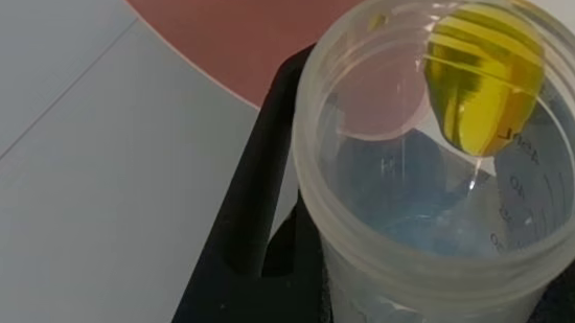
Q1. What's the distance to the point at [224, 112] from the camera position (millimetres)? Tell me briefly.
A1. The point at [224, 112] is at a depth of 592mm.

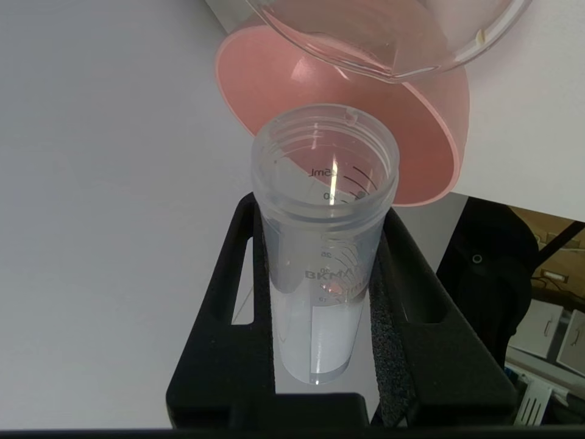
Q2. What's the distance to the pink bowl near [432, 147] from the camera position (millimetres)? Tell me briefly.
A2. The pink bowl near [432, 147] is at a depth of 242mm.

